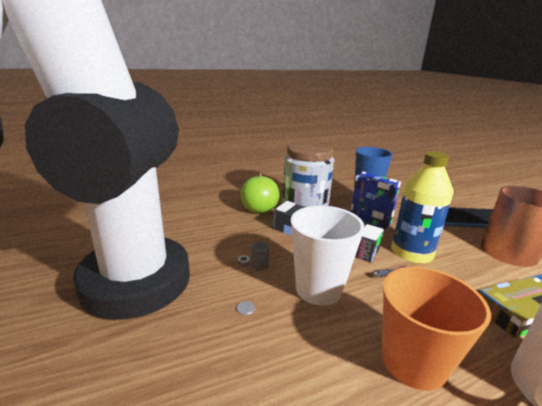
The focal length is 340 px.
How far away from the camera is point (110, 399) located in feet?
0.985

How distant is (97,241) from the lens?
1.229ft

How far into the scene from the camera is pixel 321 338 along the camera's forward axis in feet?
1.214

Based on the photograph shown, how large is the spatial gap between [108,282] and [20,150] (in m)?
0.758

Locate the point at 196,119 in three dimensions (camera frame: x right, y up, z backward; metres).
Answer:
(-0.295, 0.328, -1.329)

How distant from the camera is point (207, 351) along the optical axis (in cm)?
35.0

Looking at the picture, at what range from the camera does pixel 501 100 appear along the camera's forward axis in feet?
7.046

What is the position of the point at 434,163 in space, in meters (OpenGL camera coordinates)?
(0.222, 0.053, -0.458)

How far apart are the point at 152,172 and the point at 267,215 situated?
11.43 inches

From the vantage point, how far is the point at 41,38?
0.285 meters

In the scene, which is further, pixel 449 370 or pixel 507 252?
pixel 507 252

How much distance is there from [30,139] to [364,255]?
1.405 feet

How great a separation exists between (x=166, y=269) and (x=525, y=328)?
41.8cm

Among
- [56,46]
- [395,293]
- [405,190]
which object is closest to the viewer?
[56,46]

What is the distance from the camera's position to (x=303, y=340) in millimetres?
367

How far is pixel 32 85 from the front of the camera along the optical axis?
6.525ft

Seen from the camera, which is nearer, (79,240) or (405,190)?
(405,190)
